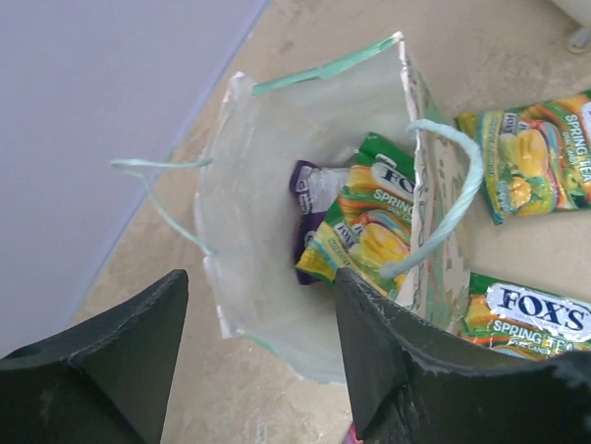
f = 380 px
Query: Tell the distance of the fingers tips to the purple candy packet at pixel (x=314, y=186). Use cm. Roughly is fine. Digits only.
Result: 27
